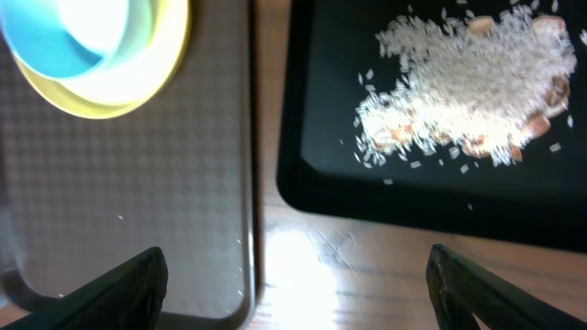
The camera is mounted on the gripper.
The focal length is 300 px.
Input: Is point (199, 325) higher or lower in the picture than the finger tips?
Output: Lower
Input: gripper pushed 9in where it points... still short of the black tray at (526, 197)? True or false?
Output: False
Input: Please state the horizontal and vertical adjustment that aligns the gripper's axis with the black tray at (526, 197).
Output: Right by 7.0in / down by 1.7in
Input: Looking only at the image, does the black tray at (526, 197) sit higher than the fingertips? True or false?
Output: True
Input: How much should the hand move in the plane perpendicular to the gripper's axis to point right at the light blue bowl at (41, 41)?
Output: Left by 8.6in / up by 2.4in
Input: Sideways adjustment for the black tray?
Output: Right by 7.0in
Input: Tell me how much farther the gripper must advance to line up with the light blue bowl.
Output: 8.1in
